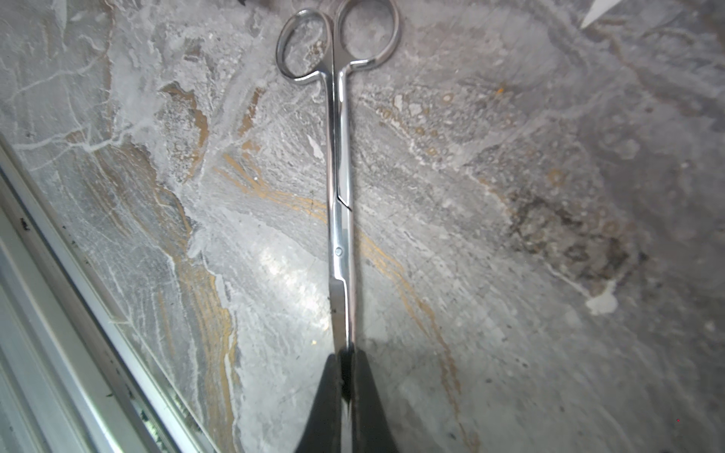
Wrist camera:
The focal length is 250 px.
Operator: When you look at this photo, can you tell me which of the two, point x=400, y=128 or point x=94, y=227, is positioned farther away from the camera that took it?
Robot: point x=94, y=227
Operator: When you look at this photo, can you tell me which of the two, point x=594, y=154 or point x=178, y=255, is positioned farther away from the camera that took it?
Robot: point x=178, y=255
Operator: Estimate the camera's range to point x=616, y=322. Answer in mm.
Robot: 77 millimeters
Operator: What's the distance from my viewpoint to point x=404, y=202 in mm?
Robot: 97 millimeters
